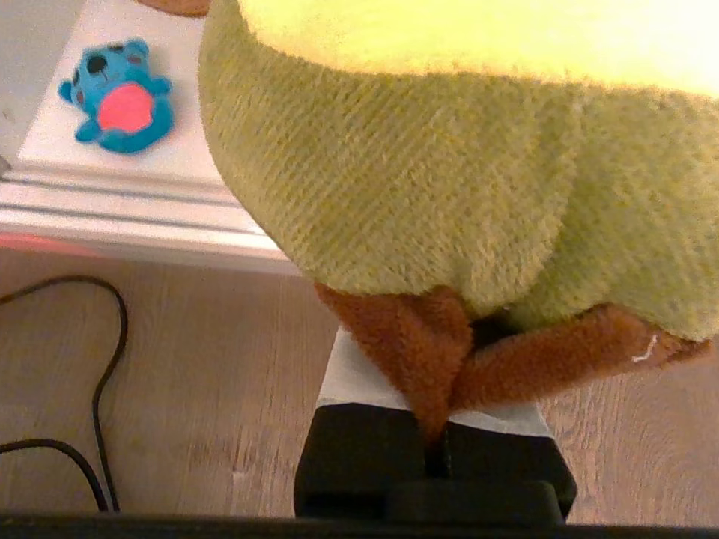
**Question:** How far is the teal monster located at (118, 101) from where the picture was taken (cm)? Roughly is fine.
**Answer:** 66

**Question:** camera to the spot at (32, 472) distance pls
I need it in cm. Roughly is fine.
**Answer:** 61

**Question:** What distance separates the spot at (693, 483) from the camera (cm)? Roughly is fine.
**Answer:** 66

